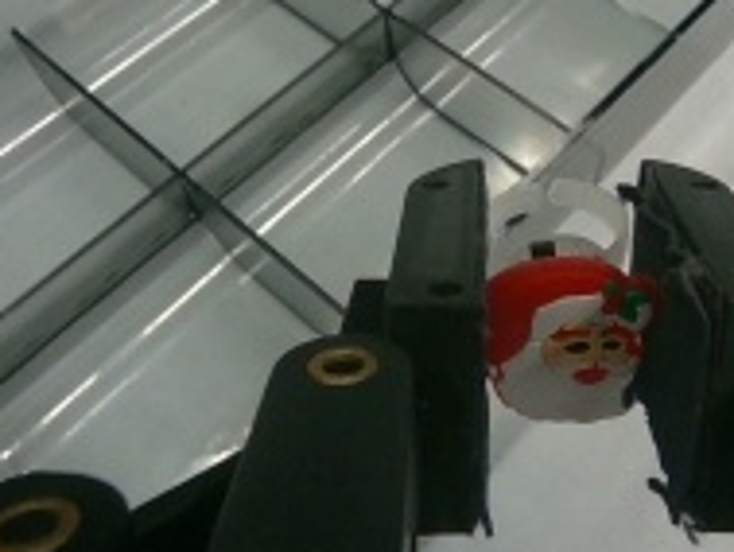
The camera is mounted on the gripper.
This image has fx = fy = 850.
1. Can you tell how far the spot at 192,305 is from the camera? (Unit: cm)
18.6 cm.
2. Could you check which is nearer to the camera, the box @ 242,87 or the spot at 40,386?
The spot at 40,386.
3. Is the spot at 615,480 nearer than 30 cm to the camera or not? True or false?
True.
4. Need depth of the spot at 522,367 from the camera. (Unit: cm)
8.6 cm.
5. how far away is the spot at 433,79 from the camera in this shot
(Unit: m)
0.197 m.
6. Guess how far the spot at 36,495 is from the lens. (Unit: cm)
6.6 cm.
